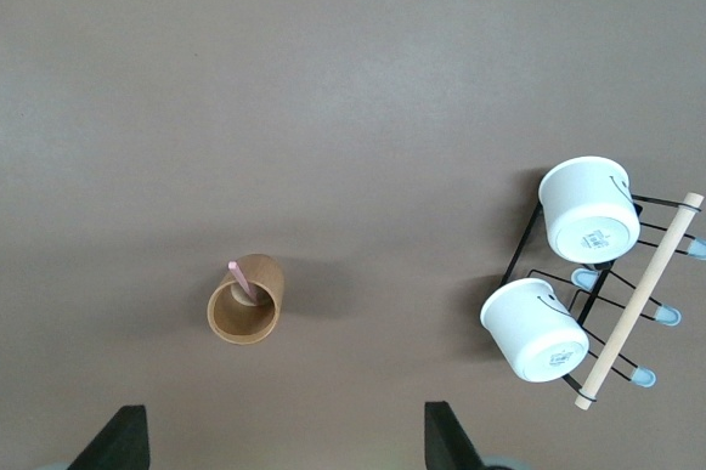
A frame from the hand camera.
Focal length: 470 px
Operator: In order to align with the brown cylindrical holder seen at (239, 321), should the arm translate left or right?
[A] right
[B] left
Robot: [B] left
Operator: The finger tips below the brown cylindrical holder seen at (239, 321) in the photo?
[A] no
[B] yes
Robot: [B] yes
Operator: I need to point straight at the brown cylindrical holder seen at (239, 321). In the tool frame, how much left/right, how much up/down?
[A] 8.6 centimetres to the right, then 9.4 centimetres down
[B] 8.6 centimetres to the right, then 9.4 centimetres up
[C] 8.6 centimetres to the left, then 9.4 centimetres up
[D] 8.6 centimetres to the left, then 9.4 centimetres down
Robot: [D] 8.6 centimetres to the left, then 9.4 centimetres down
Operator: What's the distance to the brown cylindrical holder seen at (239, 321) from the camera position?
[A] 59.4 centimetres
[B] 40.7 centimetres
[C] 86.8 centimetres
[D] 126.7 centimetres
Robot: [A] 59.4 centimetres
